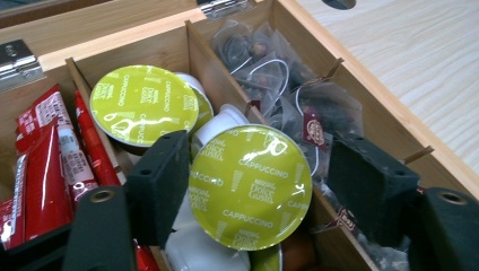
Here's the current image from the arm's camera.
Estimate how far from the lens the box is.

Approximately 14.2 cm.

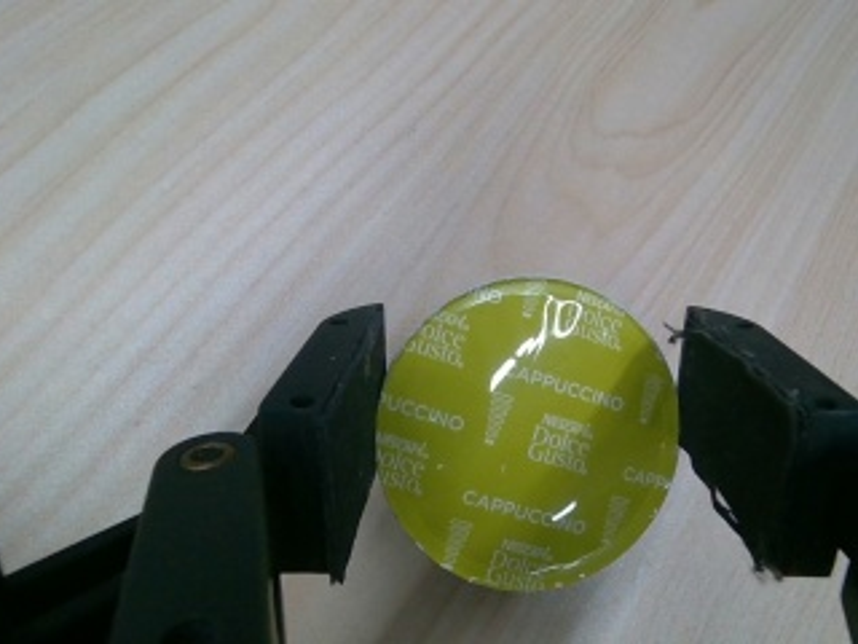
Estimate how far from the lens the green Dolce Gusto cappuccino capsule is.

Approximately 8.6 cm.

